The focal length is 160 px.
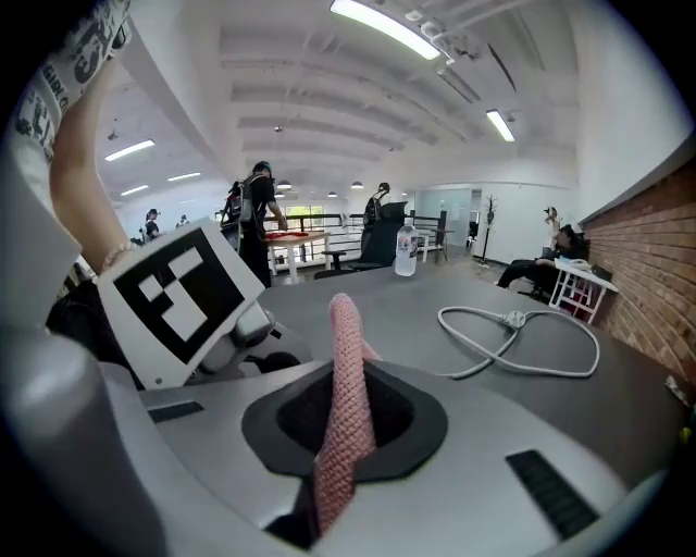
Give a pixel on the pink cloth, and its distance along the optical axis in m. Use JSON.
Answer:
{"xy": [346, 370], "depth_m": 0.080}

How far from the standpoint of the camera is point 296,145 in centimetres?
403.4

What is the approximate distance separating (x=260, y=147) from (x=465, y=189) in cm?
647.5

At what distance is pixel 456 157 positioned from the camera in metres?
3.991

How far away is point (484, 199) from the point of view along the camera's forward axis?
3.796m

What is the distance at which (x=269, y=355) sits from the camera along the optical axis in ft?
0.407

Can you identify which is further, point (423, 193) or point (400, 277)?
point (423, 193)

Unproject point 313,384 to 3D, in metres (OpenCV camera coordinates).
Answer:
(-0.017, 0.050, 0.066)

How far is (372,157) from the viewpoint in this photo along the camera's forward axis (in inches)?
201.37

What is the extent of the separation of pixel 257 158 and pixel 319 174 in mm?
2144

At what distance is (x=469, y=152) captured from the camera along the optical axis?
3.632 m

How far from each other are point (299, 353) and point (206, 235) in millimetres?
127

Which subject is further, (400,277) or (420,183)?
(420,183)

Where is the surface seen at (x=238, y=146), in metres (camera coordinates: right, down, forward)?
(-3.010, -3.508, 3.208)

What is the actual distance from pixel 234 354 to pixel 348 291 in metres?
0.381

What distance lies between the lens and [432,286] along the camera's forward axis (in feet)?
1.594

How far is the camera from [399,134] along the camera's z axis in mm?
3878

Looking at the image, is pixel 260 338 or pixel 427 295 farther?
pixel 427 295
